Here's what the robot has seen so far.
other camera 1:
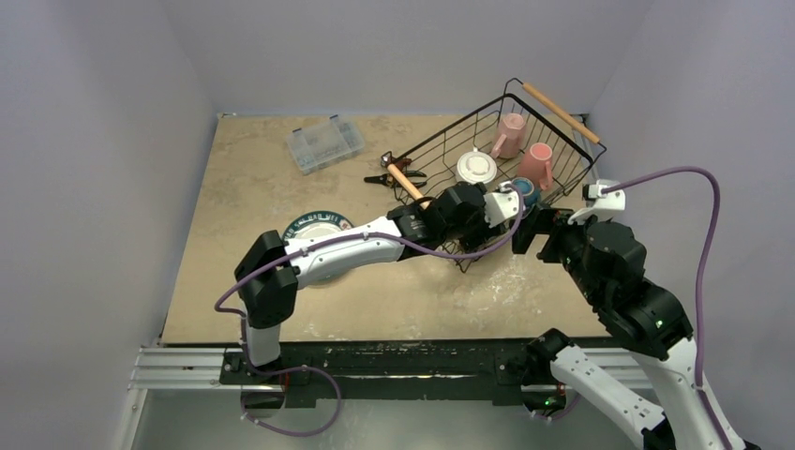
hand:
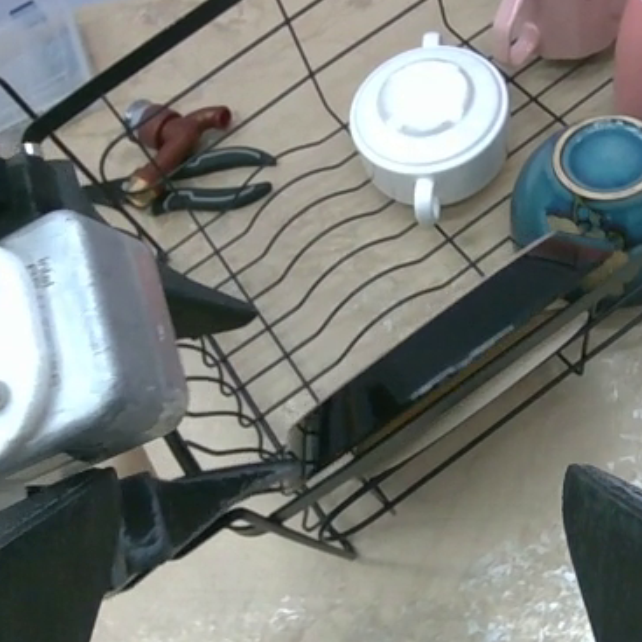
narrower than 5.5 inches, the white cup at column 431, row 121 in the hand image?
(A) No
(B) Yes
B
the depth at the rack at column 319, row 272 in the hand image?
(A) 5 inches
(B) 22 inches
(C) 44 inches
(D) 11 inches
B
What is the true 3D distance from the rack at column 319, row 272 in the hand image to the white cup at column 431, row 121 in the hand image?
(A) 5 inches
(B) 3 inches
A
